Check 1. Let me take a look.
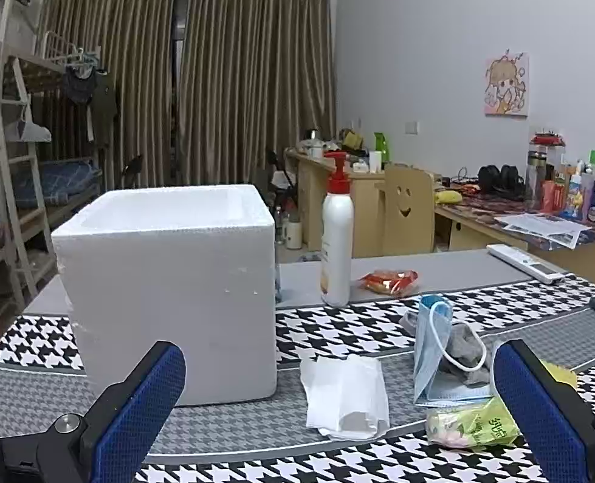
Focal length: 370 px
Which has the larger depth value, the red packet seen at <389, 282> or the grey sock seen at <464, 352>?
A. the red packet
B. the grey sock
A.
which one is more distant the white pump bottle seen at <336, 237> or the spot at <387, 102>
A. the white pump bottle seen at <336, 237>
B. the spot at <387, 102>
B.
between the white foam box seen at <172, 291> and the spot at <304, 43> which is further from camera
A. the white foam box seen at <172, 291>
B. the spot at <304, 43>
B.
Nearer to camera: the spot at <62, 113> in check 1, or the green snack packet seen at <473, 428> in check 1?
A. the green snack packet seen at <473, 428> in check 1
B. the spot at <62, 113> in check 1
A.
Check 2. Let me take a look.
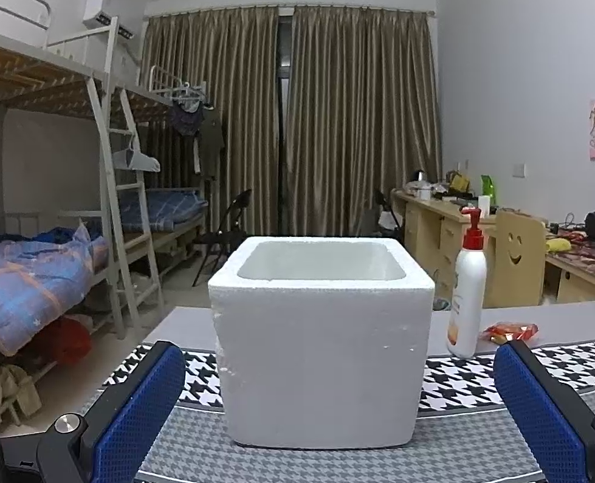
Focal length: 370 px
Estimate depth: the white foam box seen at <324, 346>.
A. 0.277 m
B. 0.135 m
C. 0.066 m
A.
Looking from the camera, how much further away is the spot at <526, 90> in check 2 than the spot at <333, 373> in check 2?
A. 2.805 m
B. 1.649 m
B.
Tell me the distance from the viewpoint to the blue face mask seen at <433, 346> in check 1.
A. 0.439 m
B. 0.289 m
B.
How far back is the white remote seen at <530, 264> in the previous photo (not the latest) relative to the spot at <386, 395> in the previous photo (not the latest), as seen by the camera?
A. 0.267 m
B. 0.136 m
A.
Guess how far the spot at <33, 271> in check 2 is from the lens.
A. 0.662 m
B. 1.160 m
B.
